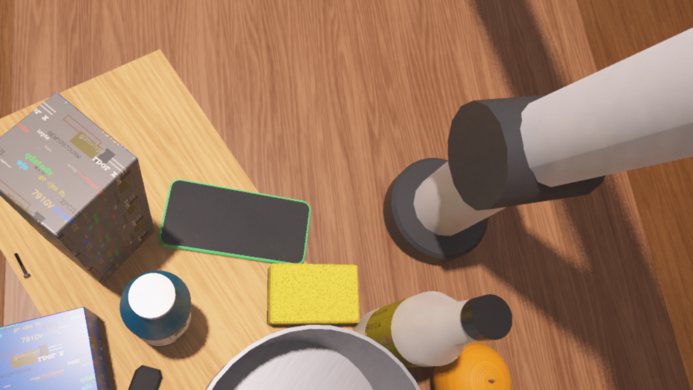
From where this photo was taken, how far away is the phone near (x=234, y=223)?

~56.4 cm

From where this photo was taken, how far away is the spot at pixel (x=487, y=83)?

~71.8 cm

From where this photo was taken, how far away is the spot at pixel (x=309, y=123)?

~63.1 cm

